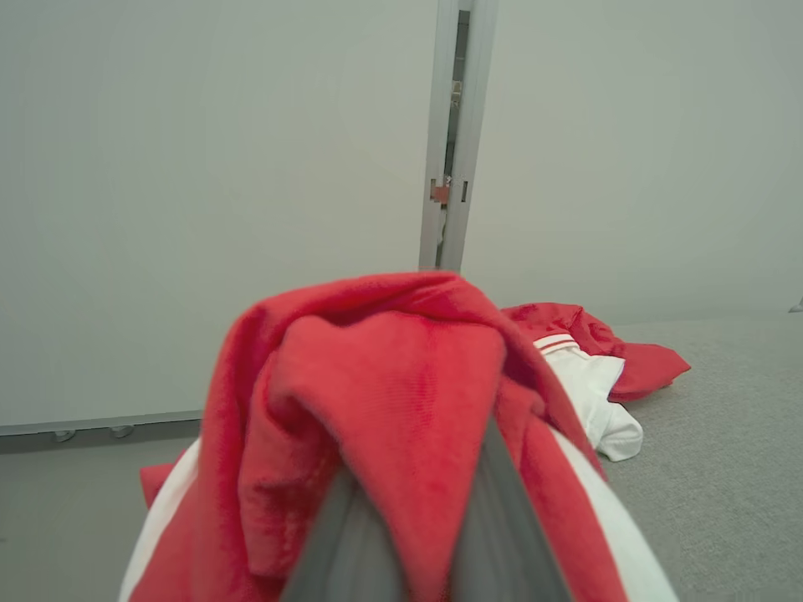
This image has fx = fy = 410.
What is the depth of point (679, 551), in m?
0.258
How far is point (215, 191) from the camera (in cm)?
60.1
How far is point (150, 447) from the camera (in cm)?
75.7
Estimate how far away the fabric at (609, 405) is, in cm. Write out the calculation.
True size ≈ 11.8 cm
Endpoints: (570, 336), (636, 453)
Size in pixels = sqrt((636 - 570)^2 + (453 - 336)^2) = 134 px
Depth = focal length * true size / size in pixels = 410 * 11.8 / 134 = 36.1 cm
